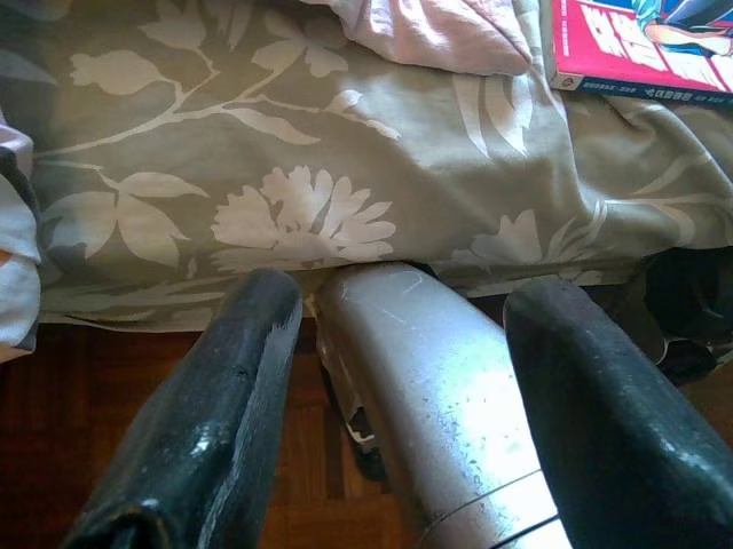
Is it the case that the spot at pixel 18,140 is closer to the camera than the spot at pixel 530,269? (Y/N) -> Y
Measure the spot at pixel 530,269 to the spot at pixel 18,140, straight line. Roughly is fine. -> Around 312 mm
How far do you reckon the spot at pixel 225,348 is from the spot at pixel 585,212? Roughly is fine. -> Around 273 mm
From this vantage point, how far off is the spot at pixel 668,390? Roughly is fine. -> Around 63 mm
I want to know how far the spot at pixel 225,348 is from the camera. Roughly is fine. -> Around 68 mm
From the camera's viewpoint, is the spot at pixel 394,366 closer in than the spot at pixel 585,212? (Y/N) -> Y
